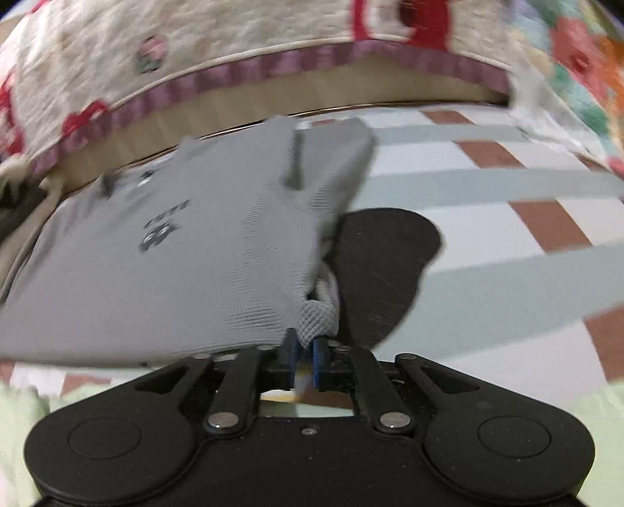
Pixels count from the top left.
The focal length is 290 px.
The photo places the spot at pixel <312, 120> at a depth of 41.8 cm.
Weighing the spot at pixel <407, 323> against the spot at pixel <321, 435> for camera distance, the nearer is the spot at pixel <321, 435>.
A straight line from the spot at pixel <407, 323> to the spot at pixel <312, 120> would be 37.6 cm long.
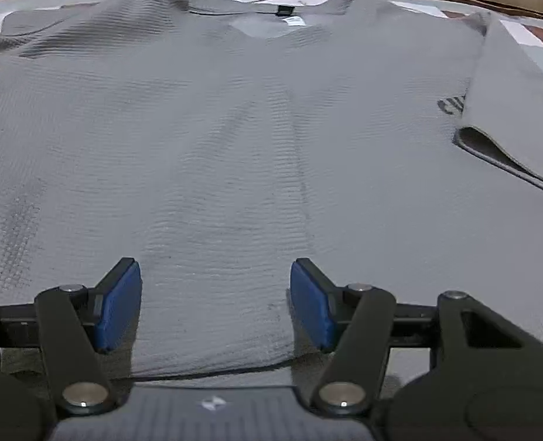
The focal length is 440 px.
The photo places the spot at pixel <182, 299> at a depth of 16.1 cm.
Weighing the spot at pixel <378, 188> against the spot at pixel <366, 375> for camera distance, the nearer is the spot at pixel <366, 375>.
A straight line from the spot at pixel <484, 156> to the spot at pixel <266, 345> would be 19.4 cm long.
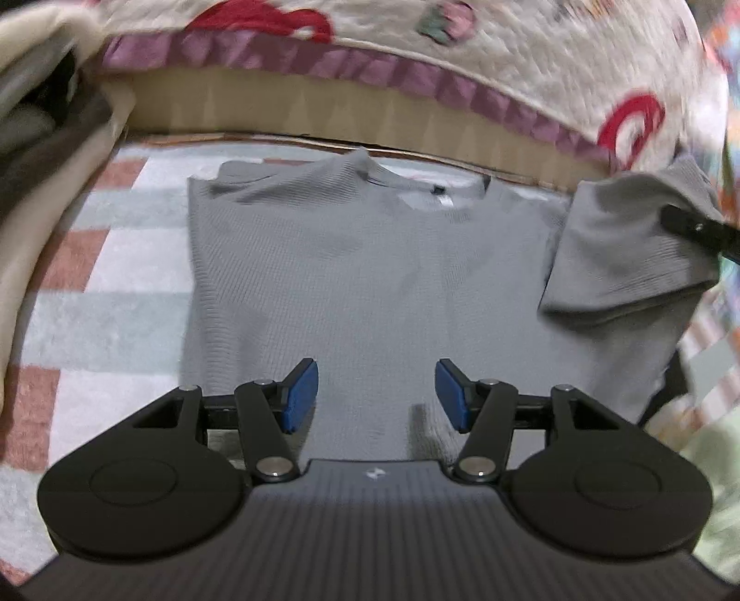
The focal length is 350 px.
The photo places the spot at pixel <188, 247> at a depth of 23.4 cm.
Weighing the spot at pixel <281, 150> against the spot at pixel <139, 396> for camera distance, the nearer is the spot at pixel <139, 396>.
A straight line from the spot at pixel <139, 396> to the spot at pixel <281, 150> would be 31.2 cm long.
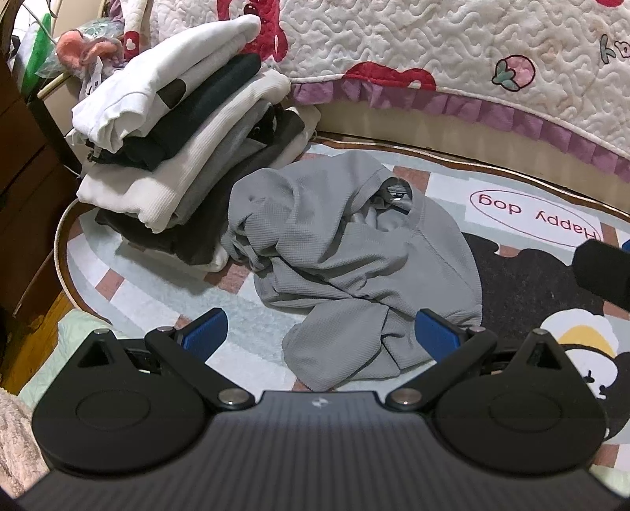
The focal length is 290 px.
The photo places the spot at pixel <459, 362> at a depth of 7.2 cm.
Weighing the spot at pixel <287, 22> against the spot at pixel <493, 358> for camera distance, the nearer is the spot at pixel <493, 358>.
A straight line from the spot at pixel <498, 348> to the spot at pixel <493, 358> would be 0.4 cm long.
